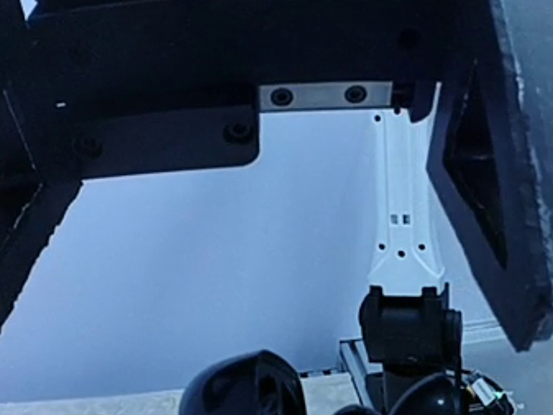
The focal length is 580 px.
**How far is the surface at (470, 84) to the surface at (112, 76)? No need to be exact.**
around 3 inches

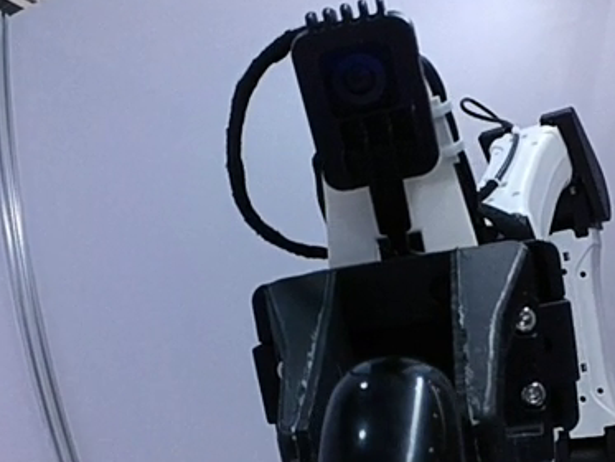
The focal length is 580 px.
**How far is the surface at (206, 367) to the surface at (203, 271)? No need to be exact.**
around 5 inches

